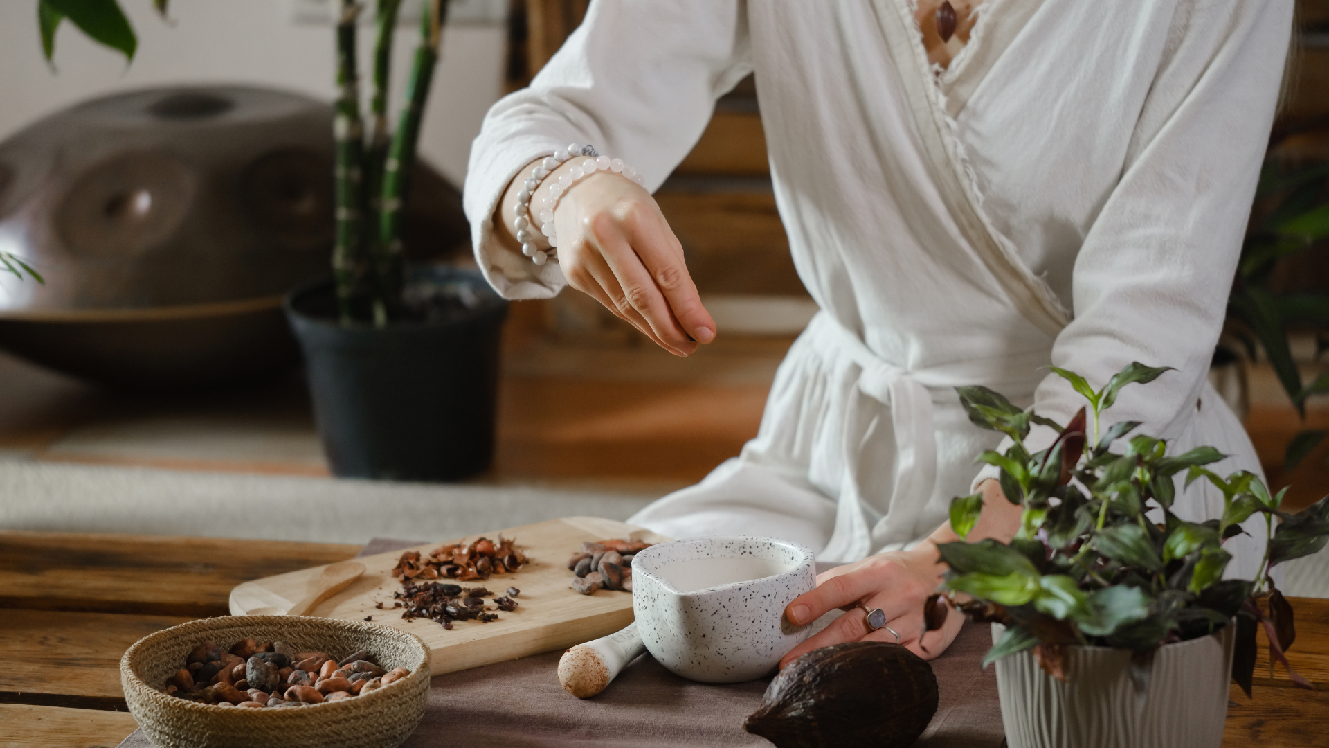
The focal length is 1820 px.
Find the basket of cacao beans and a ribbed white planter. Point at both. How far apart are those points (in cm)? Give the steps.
Basket of cacao beans: pixel (277, 683), depth ~ 117.7 cm
Ribbed white planter: pixel (1115, 699), depth ~ 106.2 cm
Difference in the image plane ~ 51.4 cm
Depth difference = 117.7 - 106.2 = 11.5 cm
Straight-line distance = sqrt(difference in the image plane**2 + depth difference**2) = sqrt(51.4**2 + 11.5**2) = 52.7 cm
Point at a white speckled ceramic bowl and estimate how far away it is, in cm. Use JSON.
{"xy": [720, 604], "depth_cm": 122.5}
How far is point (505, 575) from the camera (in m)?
1.45
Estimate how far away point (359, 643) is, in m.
1.23
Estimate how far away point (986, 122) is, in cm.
162.1
